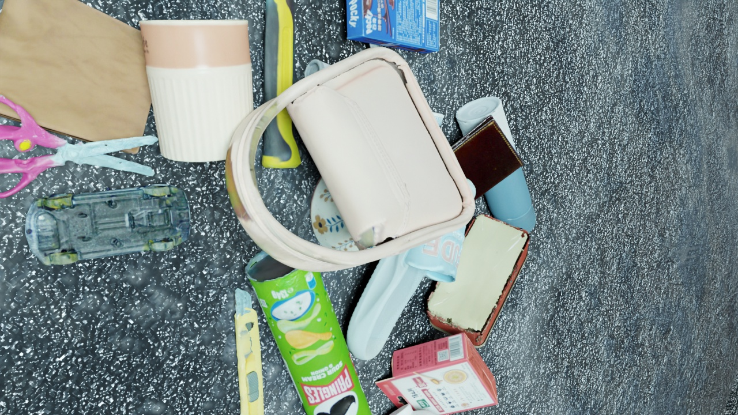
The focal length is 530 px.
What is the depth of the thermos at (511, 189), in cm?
77.1
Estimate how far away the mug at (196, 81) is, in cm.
44.8
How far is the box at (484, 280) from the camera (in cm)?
72.2
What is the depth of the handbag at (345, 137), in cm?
46.3
